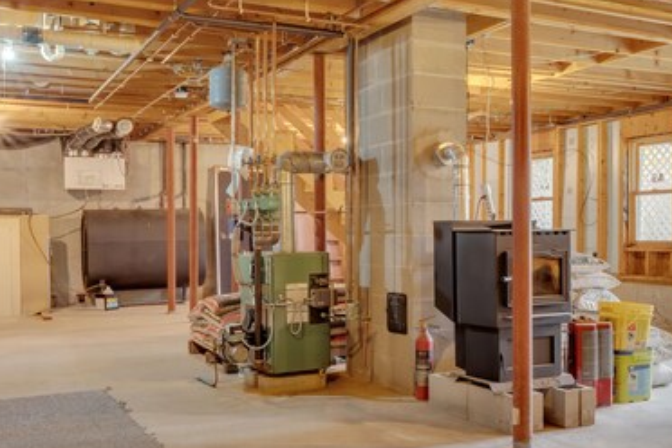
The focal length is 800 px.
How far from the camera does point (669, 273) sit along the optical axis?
29.2ft

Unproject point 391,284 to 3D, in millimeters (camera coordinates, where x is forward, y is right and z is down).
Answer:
(5680, 396, 433)

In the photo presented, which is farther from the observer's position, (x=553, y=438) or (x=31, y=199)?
(x=31, y=199)

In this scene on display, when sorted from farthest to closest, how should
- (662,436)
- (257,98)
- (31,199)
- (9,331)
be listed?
1. (31,199)
2. (9,331)
3. (257,98)
4. (662,436)

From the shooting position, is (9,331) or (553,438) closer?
(553,438)

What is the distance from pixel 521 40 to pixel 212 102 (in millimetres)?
3524

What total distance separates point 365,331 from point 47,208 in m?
8.00

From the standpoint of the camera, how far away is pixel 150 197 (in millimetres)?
13141

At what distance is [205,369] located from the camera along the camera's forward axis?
6.58 m

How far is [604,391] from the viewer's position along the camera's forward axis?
4.94 meters

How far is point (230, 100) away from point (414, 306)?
258 cm

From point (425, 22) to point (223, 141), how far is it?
7866 millimetres

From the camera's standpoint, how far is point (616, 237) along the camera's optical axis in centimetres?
959

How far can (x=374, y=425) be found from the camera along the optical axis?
457 centimetres

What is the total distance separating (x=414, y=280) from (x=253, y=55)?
248cm

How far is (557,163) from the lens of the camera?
34.3ft

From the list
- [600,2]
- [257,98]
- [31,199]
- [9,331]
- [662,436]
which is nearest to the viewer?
[662,436]

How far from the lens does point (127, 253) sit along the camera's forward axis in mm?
11818

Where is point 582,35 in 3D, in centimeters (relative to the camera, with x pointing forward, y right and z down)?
(663, 207, -158)

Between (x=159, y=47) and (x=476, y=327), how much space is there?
3.78m

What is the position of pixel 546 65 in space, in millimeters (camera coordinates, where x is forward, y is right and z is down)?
(7504, 1996, -1497)

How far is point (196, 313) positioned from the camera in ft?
23.9

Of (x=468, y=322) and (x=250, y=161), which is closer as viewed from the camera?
(x=468, y=322)
